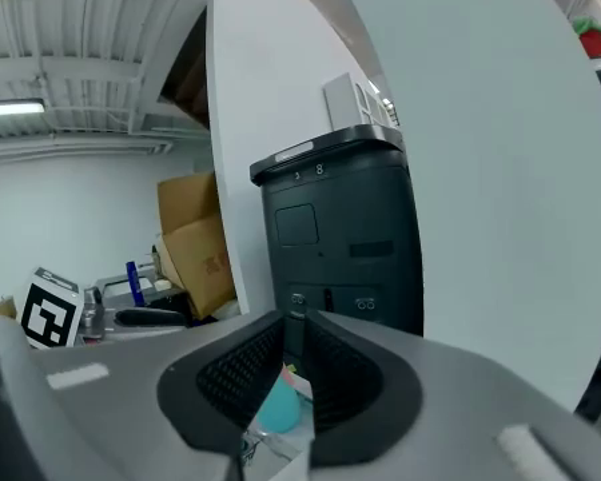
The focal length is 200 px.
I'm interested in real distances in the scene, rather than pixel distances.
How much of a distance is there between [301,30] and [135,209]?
3127 mm

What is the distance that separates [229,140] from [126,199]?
8.937 feet

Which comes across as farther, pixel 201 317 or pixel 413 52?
pixel 201 317

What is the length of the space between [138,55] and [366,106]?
7.146 feet

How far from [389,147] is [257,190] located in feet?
2.103

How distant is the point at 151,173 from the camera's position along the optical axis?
2.623m

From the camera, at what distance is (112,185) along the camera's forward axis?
2.215 metres

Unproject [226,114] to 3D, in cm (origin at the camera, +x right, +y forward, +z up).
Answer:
(-35.2, 80.7, 58.7)

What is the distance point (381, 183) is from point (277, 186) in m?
0.336

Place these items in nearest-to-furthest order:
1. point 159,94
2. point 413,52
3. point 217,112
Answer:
point 413,52 < point 217,112 < point 159,94

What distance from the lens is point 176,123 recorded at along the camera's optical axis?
89.85 inches

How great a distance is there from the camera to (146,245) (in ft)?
8.592

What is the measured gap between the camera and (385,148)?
0.479m

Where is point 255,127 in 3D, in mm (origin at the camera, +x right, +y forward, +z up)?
(-232, 929, 578)

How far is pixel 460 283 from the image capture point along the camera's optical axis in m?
0.167

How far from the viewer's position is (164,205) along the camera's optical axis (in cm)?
74.3

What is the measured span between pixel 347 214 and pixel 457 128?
0.404 metres

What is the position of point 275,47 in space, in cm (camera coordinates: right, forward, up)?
(-16.8, 102.1, 131.9)

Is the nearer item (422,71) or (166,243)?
(422,71)

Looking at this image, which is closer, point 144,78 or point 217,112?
point 217,112

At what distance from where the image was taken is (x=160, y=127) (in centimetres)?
217.4

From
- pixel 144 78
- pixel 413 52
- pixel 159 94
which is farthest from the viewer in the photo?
pixel 159 94

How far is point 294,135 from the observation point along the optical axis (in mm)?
1138
